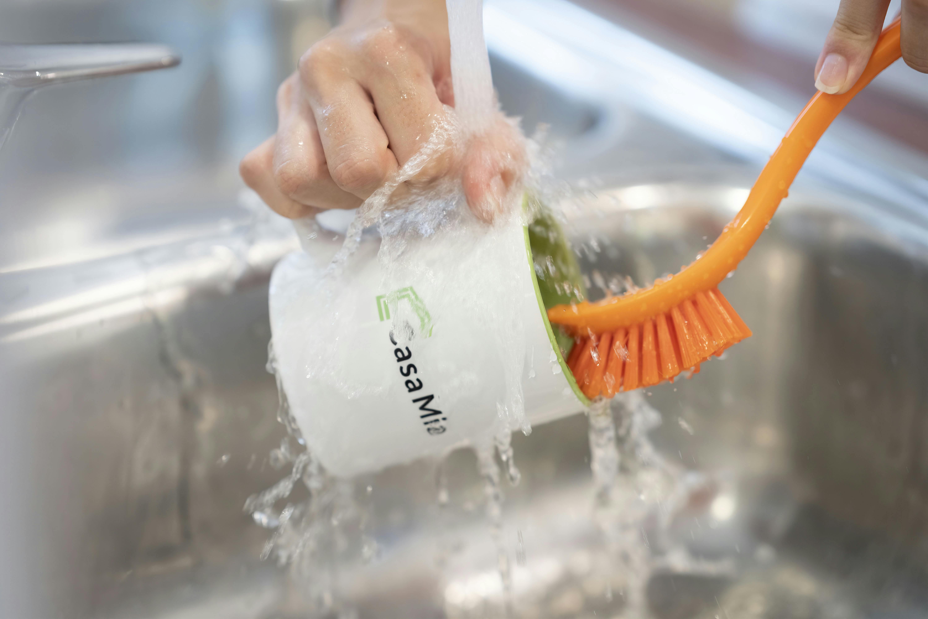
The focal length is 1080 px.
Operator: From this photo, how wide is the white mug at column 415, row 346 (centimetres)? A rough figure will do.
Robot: 7
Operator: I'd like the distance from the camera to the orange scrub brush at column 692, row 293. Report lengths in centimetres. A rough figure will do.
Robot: 37
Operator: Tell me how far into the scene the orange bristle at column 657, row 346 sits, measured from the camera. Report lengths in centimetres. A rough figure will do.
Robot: 37
